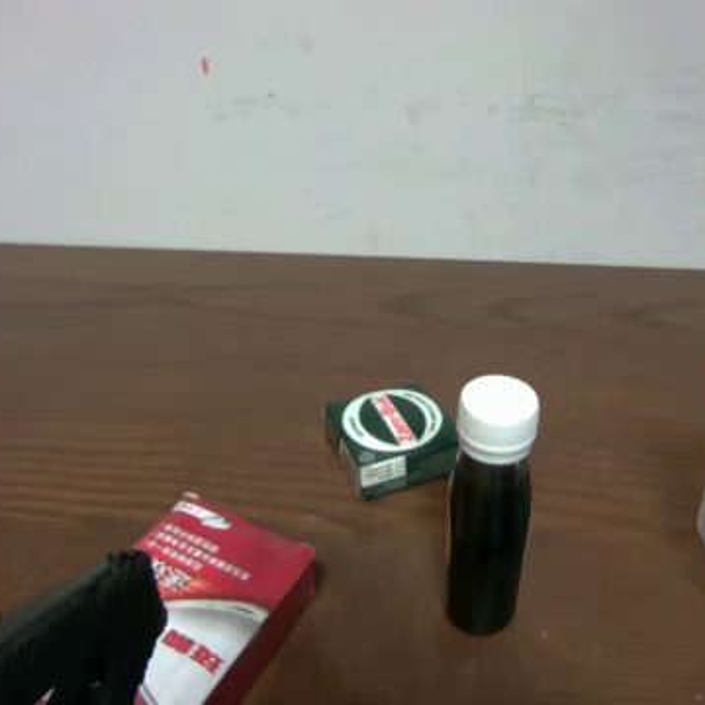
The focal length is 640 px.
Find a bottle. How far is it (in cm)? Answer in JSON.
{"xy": [500, 408], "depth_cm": 22.9}
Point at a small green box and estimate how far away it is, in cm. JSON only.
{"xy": [390, 431], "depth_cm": 34.9}
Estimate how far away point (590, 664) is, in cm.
26.6
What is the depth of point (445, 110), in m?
0.548
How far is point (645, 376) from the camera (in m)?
0.457
